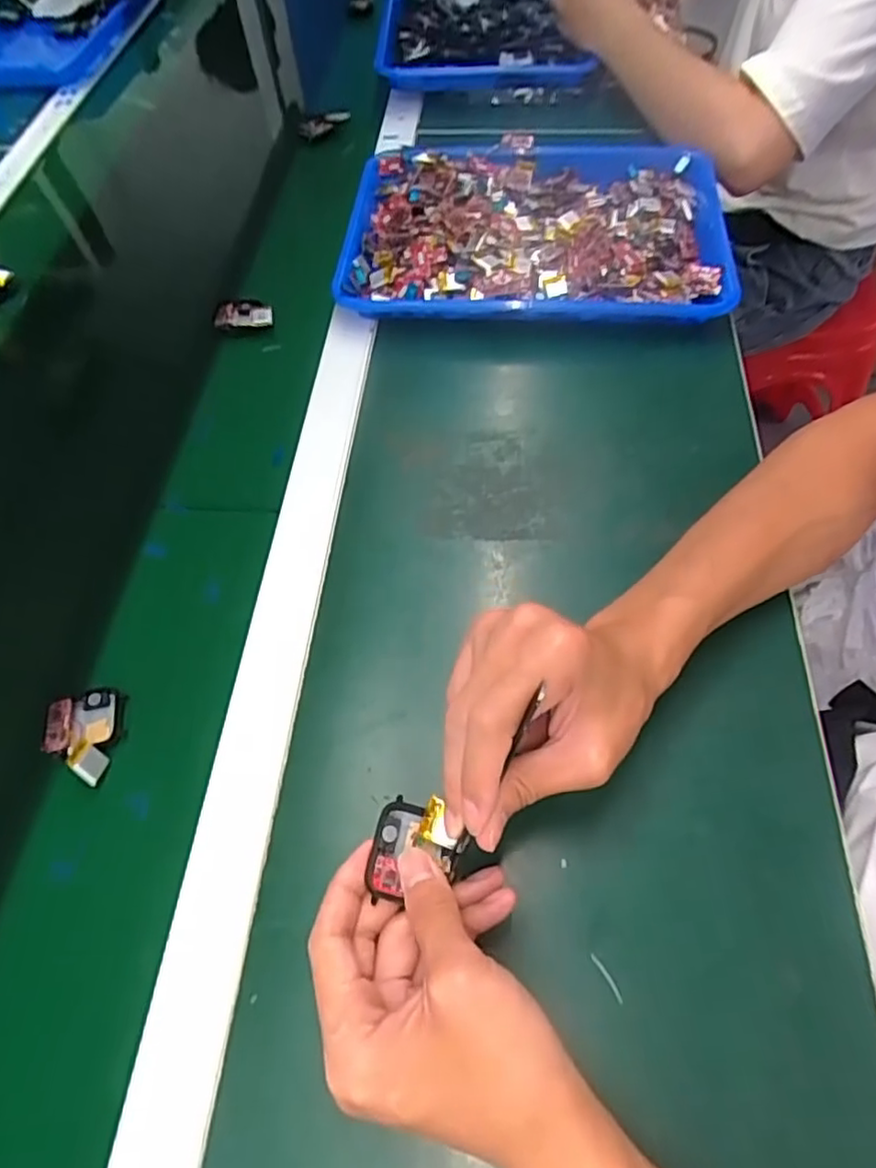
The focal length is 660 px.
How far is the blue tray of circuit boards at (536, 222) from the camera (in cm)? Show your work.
Edge pixels: (344, 238), (730, 244)
True size ≈ 35.7 cm
Apparent size = √((730 - 344)² + (244 - 238)²) = 386 px
Depth = focal length × true size / apparent size = 660 × 35.7 / 386 = 61.0 cm
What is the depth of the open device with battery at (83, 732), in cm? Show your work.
Edge pixels: (93, 689), (93, 788)
True size ≈ 5.9 cm
Apparent size = 788 - 689 = 99 px
Depth = focal length × true size / apparent size = 660 × 5.9 / 99 = 39.3 cm
